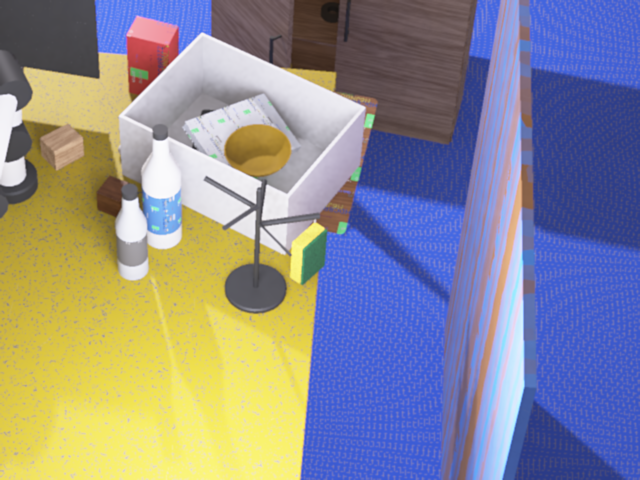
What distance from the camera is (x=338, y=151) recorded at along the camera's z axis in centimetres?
347.8

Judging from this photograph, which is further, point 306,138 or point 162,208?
point 306,138

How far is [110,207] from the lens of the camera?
3489 millimetres

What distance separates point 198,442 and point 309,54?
7.008 feet

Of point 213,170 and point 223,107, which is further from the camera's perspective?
point 223,107

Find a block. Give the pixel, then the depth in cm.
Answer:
[62,146], 355.0 cm

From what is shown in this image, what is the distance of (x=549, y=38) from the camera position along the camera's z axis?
206.99 inches

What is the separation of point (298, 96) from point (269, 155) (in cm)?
16.6

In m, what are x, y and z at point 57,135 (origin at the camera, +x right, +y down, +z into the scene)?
(-0.545, -0.217, 3.570)

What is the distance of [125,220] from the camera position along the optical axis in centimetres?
328.3

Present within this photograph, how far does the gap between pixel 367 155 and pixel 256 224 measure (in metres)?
1.681

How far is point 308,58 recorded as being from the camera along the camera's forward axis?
508.6cm

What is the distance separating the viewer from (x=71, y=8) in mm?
3521

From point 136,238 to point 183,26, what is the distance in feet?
6.581

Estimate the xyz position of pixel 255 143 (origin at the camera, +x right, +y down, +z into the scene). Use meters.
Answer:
(-0.132, -0.197, 3.515)

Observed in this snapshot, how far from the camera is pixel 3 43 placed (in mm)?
3630

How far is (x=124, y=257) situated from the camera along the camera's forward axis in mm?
3352

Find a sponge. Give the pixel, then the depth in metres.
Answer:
[308, 253], 3.261 metres

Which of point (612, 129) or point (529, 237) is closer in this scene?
point (529, 237)
